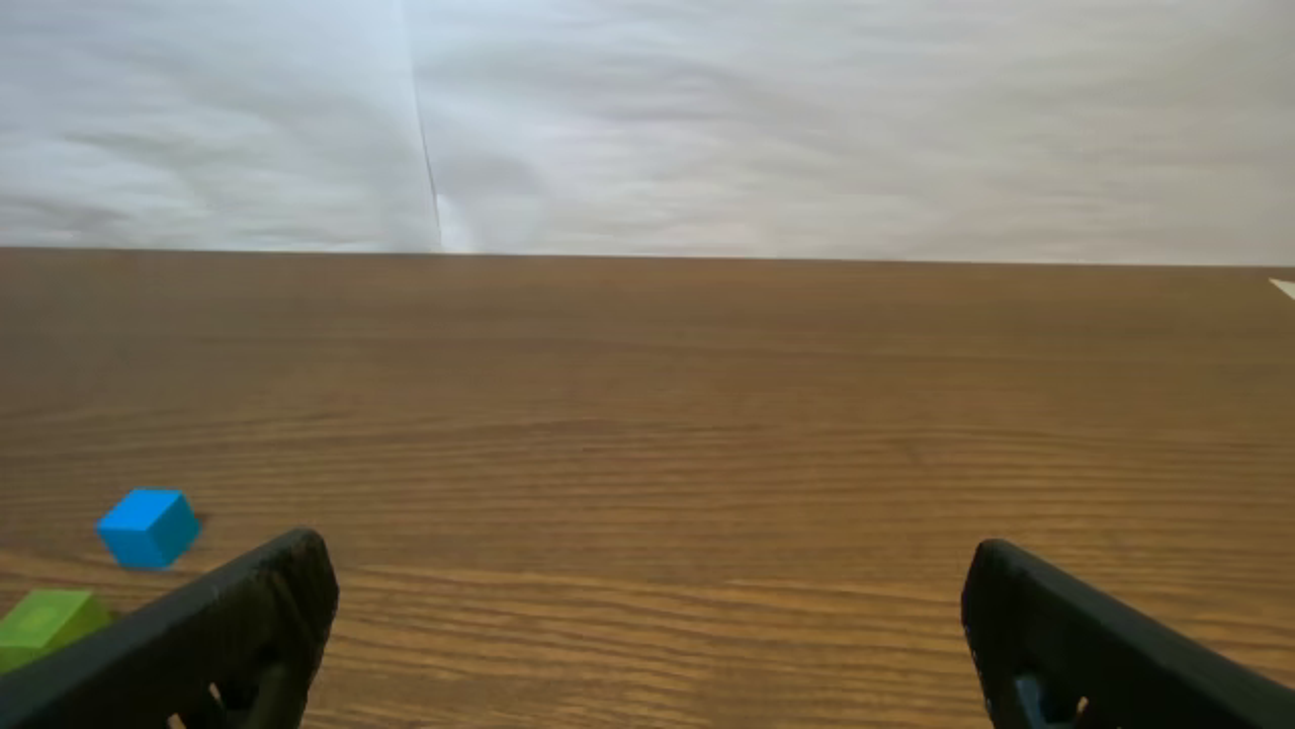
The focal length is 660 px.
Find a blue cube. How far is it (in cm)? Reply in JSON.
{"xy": [148, 529], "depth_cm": 31.0}
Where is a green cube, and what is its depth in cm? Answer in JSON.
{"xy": [43, 622], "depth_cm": 26.5}
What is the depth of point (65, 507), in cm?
35.8
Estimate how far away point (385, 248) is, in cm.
65.1
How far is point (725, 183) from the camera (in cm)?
59.3
